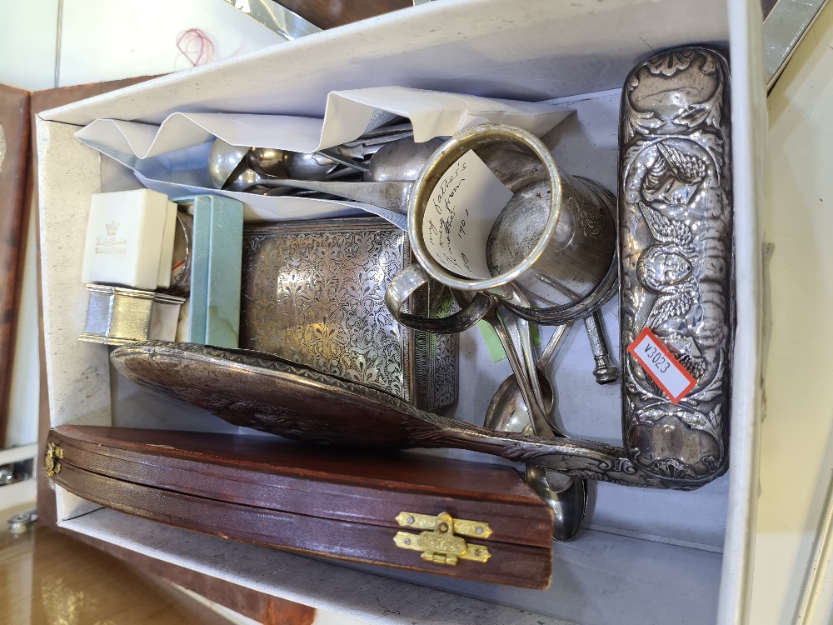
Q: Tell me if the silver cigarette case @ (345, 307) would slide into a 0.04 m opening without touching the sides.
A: Nope.
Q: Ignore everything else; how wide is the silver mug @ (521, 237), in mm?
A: Approx. 83 mm.
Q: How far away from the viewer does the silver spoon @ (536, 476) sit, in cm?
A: Approx. 41 cm.
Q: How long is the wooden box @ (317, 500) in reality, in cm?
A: Approx. 20 cm.
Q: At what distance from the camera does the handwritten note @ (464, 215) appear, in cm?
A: Approx. 38 cm.
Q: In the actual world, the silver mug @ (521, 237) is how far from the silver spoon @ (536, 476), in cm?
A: Approx. 12 cm.
